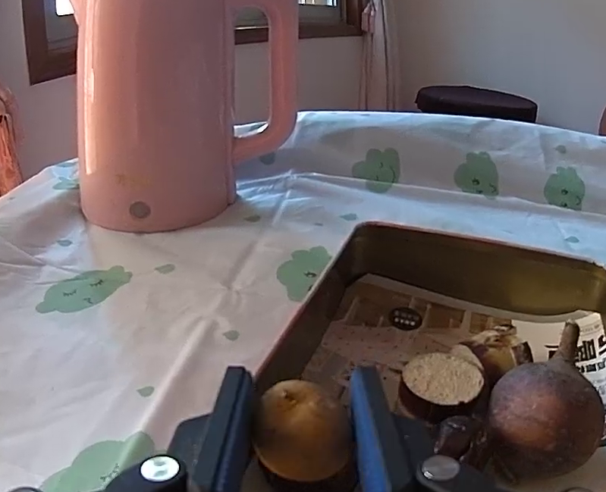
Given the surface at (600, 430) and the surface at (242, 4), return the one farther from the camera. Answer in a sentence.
The more distant is the surface at (242, 4).

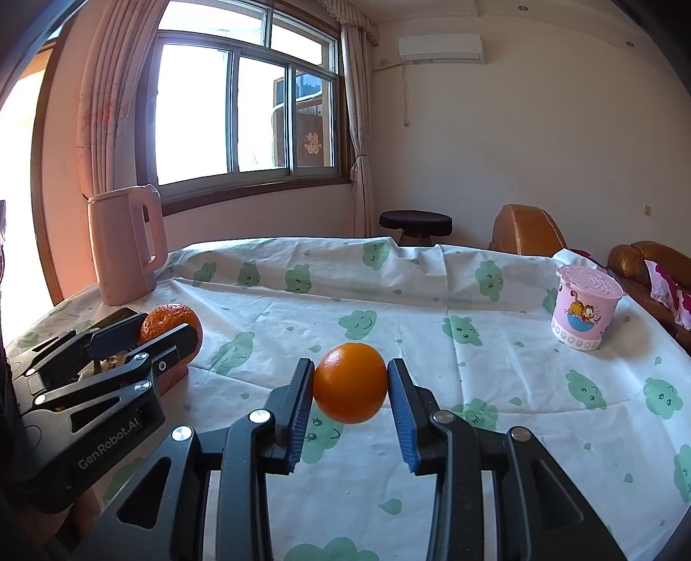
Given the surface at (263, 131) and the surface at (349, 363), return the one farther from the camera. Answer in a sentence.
The more distant is the surface at (263, 131).

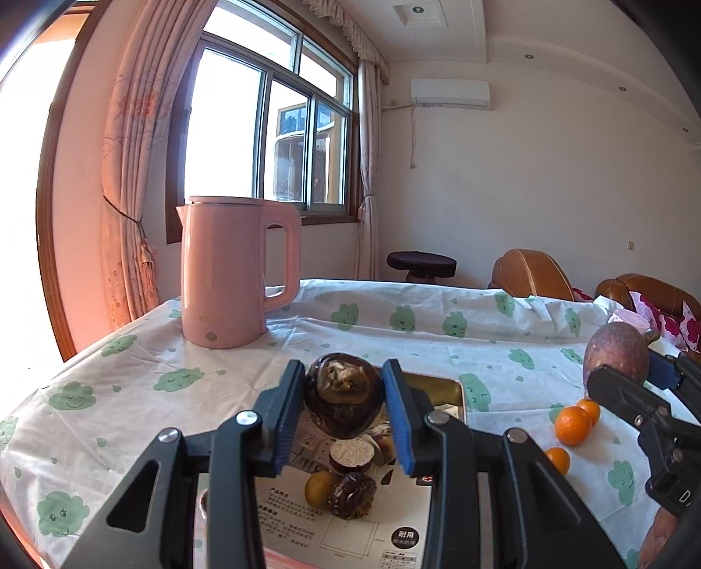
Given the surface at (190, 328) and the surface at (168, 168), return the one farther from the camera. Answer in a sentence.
The more distant is the surface at (168, 168).

